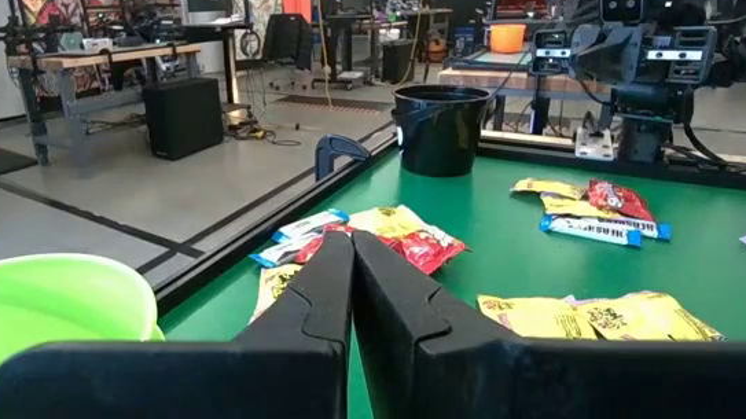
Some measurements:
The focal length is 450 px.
**With x growing to the right, is centre_x minus the green bucket located at (18, 302)'s x greater than zero?**
yes

**If this image were spun half a turn, would the gripper appear left of the yellow packet located at (537, 316)?**
no

